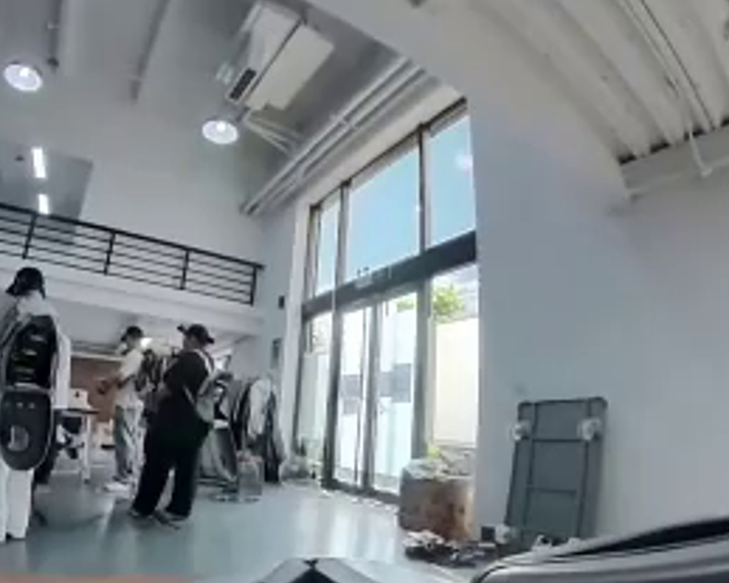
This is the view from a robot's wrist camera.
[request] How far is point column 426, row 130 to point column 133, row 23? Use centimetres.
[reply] 432.4 centimetres
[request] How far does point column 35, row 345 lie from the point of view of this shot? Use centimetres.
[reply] 189.8 centimetres
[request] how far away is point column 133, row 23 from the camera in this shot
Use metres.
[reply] 5.101 metres
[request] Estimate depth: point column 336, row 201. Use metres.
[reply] 6.721 metres
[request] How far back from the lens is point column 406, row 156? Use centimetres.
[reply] 558.0 centimetres
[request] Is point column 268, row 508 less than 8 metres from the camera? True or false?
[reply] true
